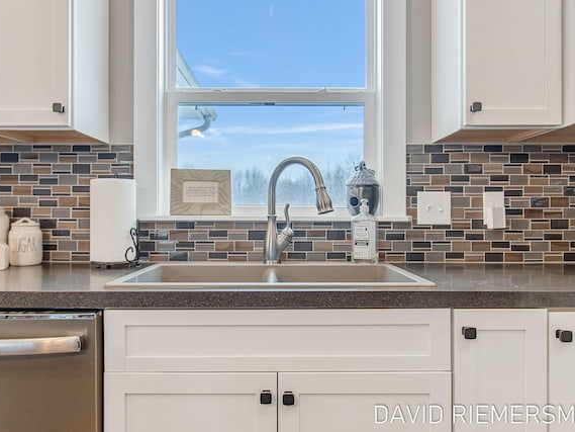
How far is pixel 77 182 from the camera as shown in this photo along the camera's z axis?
1.68 metres

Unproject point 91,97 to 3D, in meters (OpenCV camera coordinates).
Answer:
(-0.71, -0.43, 1.54)

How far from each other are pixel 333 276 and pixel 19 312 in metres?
0.99

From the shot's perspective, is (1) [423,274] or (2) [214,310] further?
(1) [423,274]

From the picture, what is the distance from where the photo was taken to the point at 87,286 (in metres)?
1.14

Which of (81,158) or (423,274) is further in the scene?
(81,158)

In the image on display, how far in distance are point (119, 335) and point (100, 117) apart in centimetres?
91

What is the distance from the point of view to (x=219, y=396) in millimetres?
1086

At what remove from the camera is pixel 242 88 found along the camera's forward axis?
71.2 inches

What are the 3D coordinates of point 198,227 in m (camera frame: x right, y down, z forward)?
(-0.35, 0.04, 1.68)

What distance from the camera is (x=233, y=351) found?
1.09 meters

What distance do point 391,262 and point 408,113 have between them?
597 millimetres

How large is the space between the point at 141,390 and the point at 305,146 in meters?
1.15

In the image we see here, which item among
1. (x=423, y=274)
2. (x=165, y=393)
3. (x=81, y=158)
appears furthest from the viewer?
(x=81, y=158)

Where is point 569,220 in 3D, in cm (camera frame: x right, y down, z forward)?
(111, 2, 172)

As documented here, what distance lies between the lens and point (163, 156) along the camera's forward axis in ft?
5.83

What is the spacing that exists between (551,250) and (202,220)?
1.37 m

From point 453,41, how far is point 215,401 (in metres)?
1.38

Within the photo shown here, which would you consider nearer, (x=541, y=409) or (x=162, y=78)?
(x=541, y=409)

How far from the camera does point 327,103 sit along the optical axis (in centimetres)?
182

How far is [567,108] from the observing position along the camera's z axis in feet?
4.66

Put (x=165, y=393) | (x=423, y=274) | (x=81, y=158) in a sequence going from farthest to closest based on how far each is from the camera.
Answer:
1. (x=81, y=158)
2. (x=423, y=274)
3. (x=165, y=393)

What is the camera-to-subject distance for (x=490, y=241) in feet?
5.59
